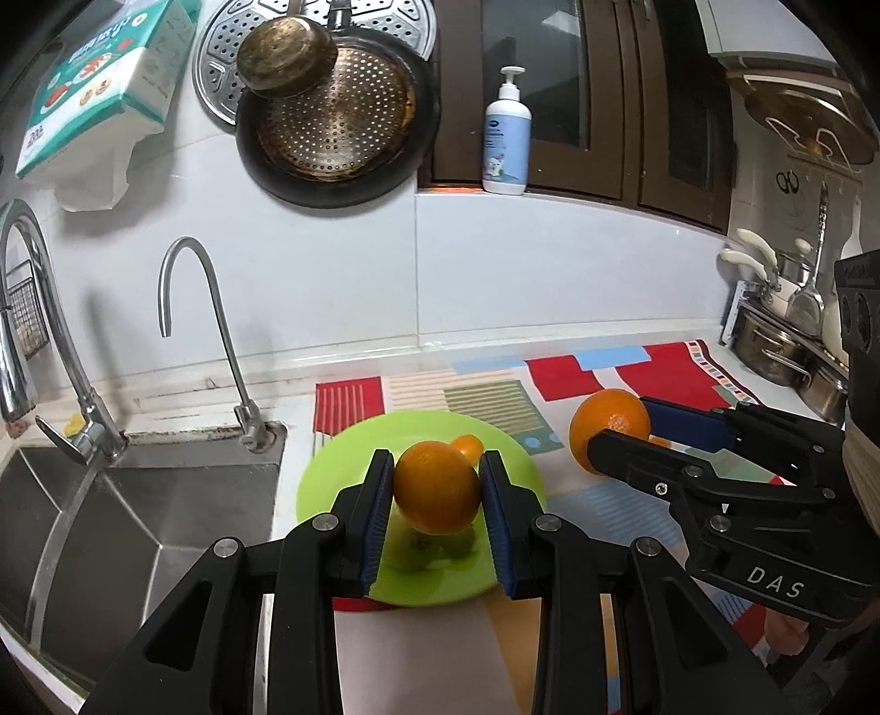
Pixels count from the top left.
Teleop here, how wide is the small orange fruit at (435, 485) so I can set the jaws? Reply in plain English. Width-wise, the small orange fruit at (435, 485) comes in at 0.029 m.
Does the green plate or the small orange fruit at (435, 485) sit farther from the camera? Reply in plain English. Looking at the green plate and the small orange fruit at (435, 485), the one further back is the green plate.
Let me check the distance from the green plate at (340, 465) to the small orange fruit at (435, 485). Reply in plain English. The green plate at (340, 465) and the small orange fruit at (435, 485) are 0.234 m apart.
